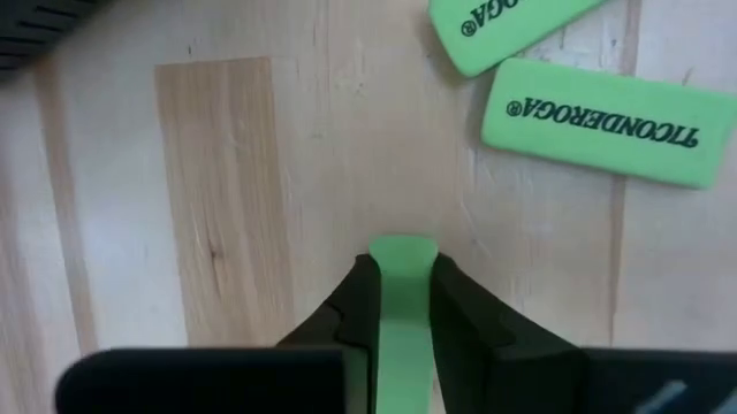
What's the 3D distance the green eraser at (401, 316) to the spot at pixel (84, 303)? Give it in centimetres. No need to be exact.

Straight line: 9cm.

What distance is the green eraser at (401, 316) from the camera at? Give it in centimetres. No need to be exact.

9cm from the camera.

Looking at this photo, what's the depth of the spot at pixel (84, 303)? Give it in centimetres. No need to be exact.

Depth: 10cm.

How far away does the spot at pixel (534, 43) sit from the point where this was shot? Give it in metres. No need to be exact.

Somewhere near 0.07m.

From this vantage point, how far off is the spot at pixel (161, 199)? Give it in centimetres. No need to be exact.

Estimated at 9cm.

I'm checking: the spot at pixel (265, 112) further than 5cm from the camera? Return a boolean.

True

